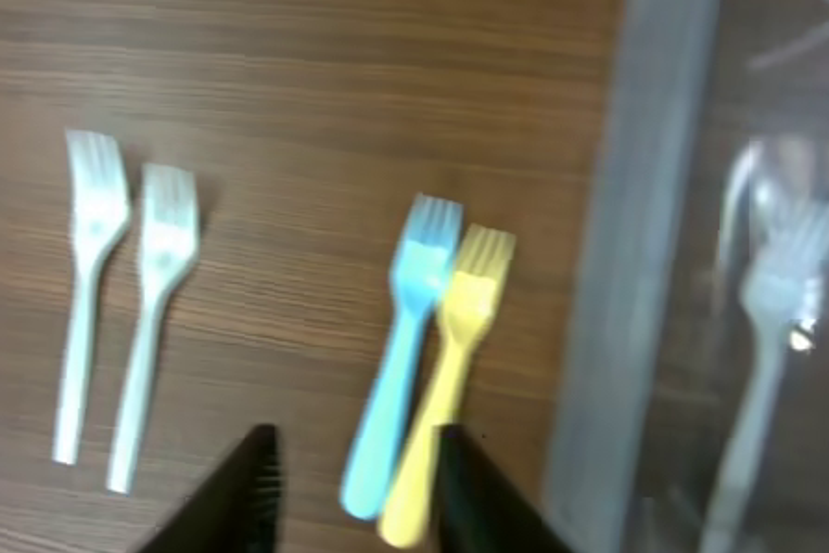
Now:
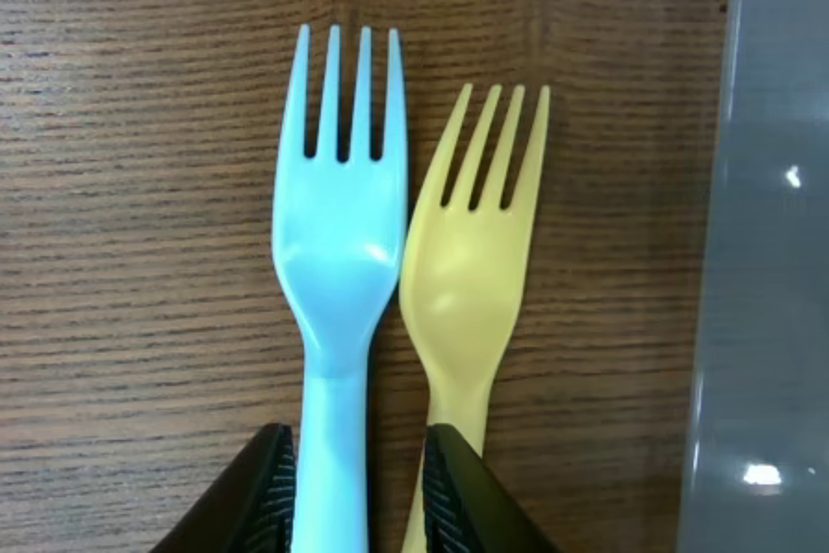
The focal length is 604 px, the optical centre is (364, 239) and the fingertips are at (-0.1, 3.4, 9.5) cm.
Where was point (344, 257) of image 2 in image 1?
[419, 282]
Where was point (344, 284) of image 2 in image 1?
[417, 294]
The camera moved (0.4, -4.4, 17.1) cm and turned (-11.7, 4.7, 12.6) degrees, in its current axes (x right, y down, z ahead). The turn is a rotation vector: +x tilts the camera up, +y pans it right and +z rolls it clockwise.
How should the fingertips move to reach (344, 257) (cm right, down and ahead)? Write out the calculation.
Match in image 1: (419, 282)
Lens distortion: small
With the camera's turn undone = (419, 282) rotated by (11.7, -4.7, -12.6) degrees = (364, 151)
Shift in y = 151 - 257 = -106 px
Pixels from centre = 151 - 239 = -88 px
Depth = (focal length * move down - pixels from centre * move ahead) / shift = (604 * (-4.4) - (-88) * 17.1) / (-106) = (-2657.6 - (-1504.8)) / (-106) = -1152.8 / (-106) = 10.9 cm
Right of the camera = (x - centre x) * depth / focal length = (344 - 364) * 10.9 / 604 = -0.4 cm
Down from the camera = (y - centre y) * depth / focal length = (257 - 239) * 10.9 / 604 = 0.3 cm
From the fingertips = (right, down, depth) - fingertips = (-0.4, 0.3, 10.9) - (-0.1, 3.4, 9.5) = (-0.3, -3.1, 1.4) cm
If I closed now, would that point be between the fingertips? no
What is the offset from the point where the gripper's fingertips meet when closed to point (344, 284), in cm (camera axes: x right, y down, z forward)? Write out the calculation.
Match in image 1: (417, 294)
Lens distortion: small
With the camera's turn undone = (417, 294) rotated by (11.7, -4.7, -12.6) degrees = (365, 164)
Shift in y = 164 - 284 = -120 px
Pixels from centre = 164 - 239 = -75 px
Depth = (focal length * move down - pixels from centre * move ahead) / shift = (604 * (-4.4) - (-75) * 17.1) / (-120) = (-2657.6 - (-1282.5)) / (-120) = -1375.1 / (-120) = 11.5 cm
Right of the camera = (x - centre x) * depth / focal length = (344 - 364) * 11.5 / 604 = -0.4 cm
Down from the camera = (y - centre y) * depth / focal length = (284 - 239) * 11.5 / 604 = 0.9 cm
From the fingertips = (right, down, depth) - fingertips = (-0.4, 0.9, 11.5) - (-0.1, 3.4, 9.5) = (-0.3, -2.5, 2.0) cm
If I closed now, would that point be between the fingertips? no
